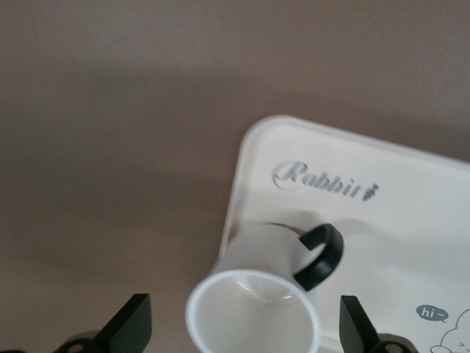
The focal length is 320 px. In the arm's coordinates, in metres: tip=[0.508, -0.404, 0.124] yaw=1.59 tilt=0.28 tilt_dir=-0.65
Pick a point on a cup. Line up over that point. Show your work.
Cup: pixel (252, 317)
Going straight down, the gripper lands at: (278, 217)
Gap right in the picture ~ -0.019 m
Gap up in the picture ~ -0.081 m
Picture right, in the arm's axes = (cos(yaw), sin(yaw)) = (cos(1.59), sin(1.59)) = (-0.019, 1.000)
Picture up, in the arm's axes = (-sin(yaw), cos(yaw)) = (-1.000, -0.019)
Move = gap right * picture right + gap up * picture up = -0.019 * (-0.019, 1.000) + (-0.081) * (-1.000, -0.019) = (0.081, -0.017) m
Goal = tip + move = (0.508, -0.404) + (0.081, -0.017) = (0.589, -0.421) m
Length of the move = sqrt(0.081**2 + (-0.017)**2) = 0.083 m
Lined up before moving (within 0.02 m)? 0.083 >= 0.02, so no
